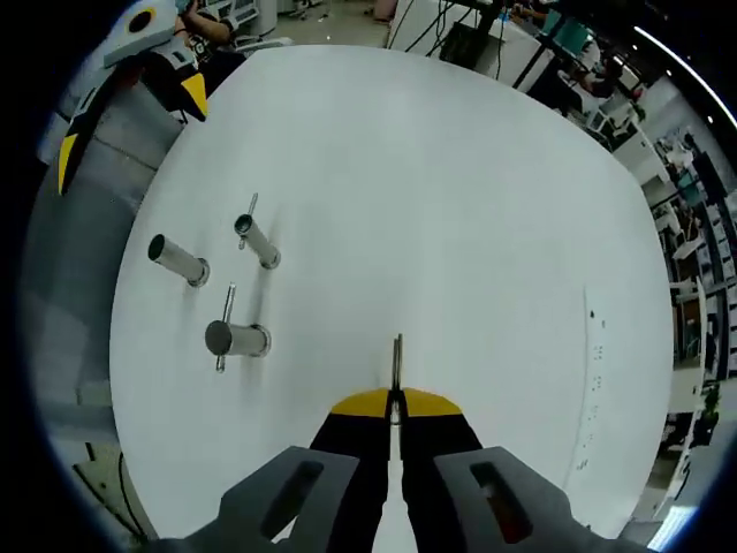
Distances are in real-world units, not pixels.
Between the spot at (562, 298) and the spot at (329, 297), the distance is 25.2cm.
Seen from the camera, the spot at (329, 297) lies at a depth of 18.8cm.
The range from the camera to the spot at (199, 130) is 20.9cm.
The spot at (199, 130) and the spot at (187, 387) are 30.9cm apart.
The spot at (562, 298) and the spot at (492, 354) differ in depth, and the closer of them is the spot at (492, 354).
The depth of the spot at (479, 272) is 21.6cm.
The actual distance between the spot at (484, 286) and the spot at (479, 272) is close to 1.4cm.
